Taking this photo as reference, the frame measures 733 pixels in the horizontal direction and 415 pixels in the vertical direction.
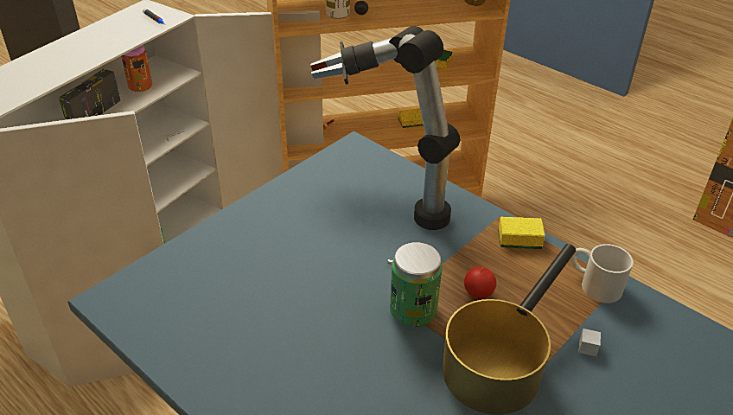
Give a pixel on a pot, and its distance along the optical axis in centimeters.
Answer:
[500, 348], 128.3 centimeters

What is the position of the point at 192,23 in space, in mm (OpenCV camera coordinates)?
(-506, -534, 2106)

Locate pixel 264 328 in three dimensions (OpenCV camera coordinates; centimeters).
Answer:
(-18.5, 21.9, 131.8)

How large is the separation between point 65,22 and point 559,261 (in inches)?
86.08

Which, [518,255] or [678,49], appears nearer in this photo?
[518,255]

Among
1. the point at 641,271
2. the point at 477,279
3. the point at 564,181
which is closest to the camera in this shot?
the point at 477,279

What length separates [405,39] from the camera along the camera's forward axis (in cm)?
142.8

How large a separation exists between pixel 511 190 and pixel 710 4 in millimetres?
2355

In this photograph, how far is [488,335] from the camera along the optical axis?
4.272 ft

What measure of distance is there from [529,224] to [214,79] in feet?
3.829

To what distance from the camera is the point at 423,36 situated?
4.340ft

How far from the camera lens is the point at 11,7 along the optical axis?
9.628 ft

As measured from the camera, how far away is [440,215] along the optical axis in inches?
59.57

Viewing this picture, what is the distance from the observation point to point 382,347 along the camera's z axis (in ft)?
4.226

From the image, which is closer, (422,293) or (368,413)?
(368,413)

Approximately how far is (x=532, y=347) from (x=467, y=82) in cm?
123.7

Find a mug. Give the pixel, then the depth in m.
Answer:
(602, 279), 1.343 m

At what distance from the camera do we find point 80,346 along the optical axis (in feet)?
6.895

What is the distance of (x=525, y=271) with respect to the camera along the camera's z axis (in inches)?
56.67
